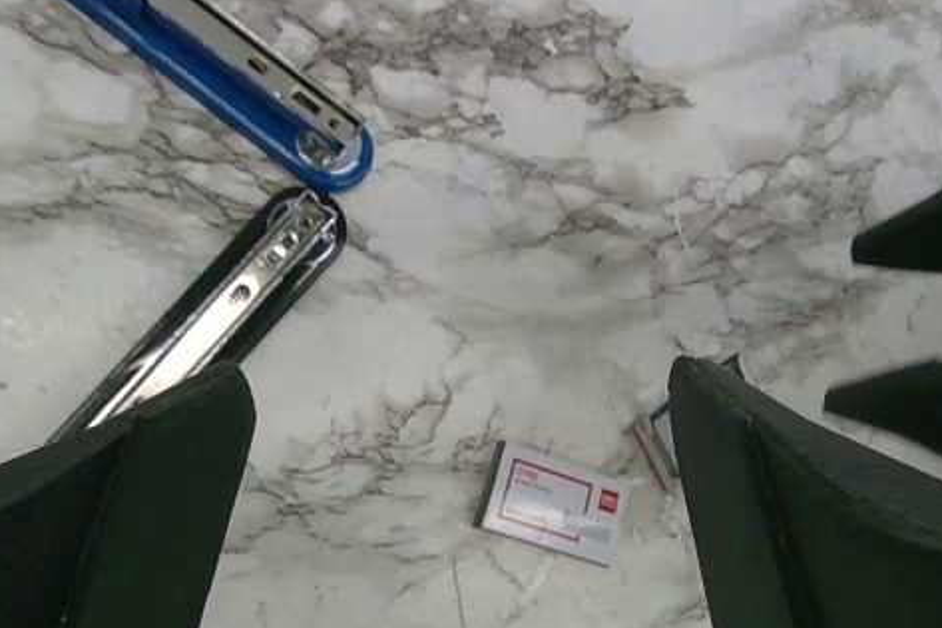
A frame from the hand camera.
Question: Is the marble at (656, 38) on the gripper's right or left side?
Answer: Right

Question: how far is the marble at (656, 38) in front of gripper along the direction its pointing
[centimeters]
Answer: 29.7 centimeters

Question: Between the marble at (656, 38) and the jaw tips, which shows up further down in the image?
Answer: The jaw tips

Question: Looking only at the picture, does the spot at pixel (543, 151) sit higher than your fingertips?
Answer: Yes

